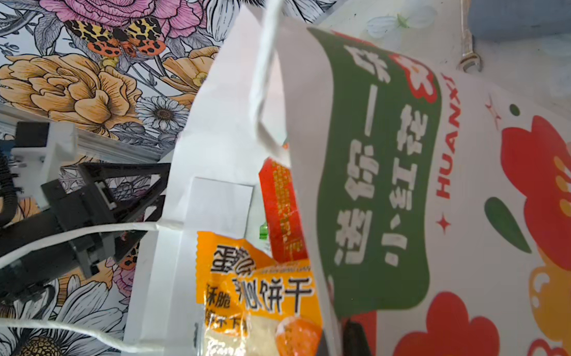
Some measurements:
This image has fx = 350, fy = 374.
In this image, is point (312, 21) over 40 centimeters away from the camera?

Yes.

